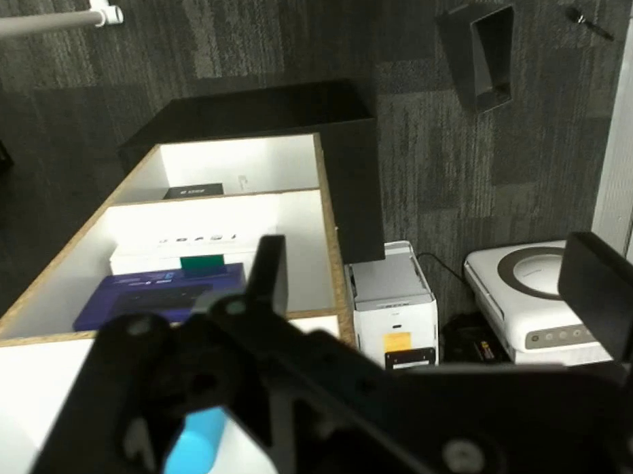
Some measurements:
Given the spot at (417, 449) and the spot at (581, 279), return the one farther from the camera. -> the spot at (581, 279)
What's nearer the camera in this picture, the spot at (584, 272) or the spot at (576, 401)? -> the spot at (576, 401)
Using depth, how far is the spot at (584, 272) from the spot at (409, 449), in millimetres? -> 98 mm
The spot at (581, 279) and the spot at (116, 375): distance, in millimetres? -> 125 mm
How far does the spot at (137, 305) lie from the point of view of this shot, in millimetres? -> 584 mm
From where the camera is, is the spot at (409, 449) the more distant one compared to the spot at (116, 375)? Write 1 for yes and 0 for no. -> 0
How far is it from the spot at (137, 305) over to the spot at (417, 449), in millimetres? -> 561 mm
